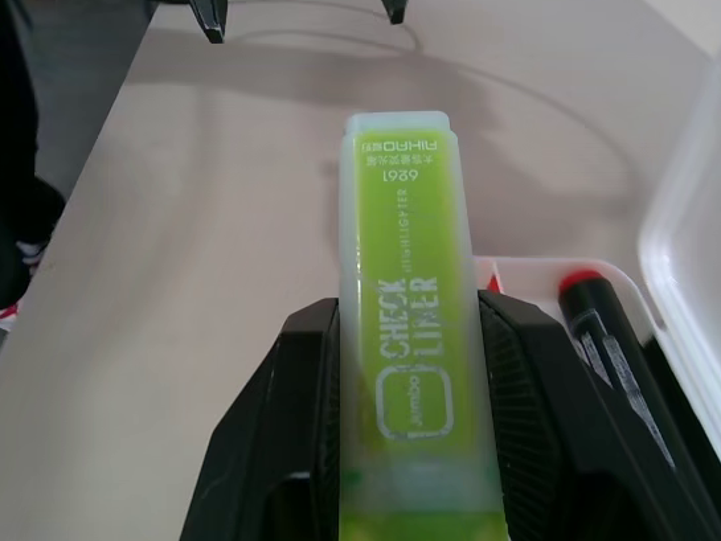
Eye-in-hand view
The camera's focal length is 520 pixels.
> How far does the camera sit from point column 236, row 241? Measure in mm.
About 205 millimeters.
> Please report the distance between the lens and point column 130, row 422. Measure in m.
About 0.15 meters.
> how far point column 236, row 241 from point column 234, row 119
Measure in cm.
About 9 centimeters.
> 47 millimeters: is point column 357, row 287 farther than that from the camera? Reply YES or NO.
YES.
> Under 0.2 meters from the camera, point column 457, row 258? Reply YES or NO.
YES.
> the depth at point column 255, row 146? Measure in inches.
About 10 inches.
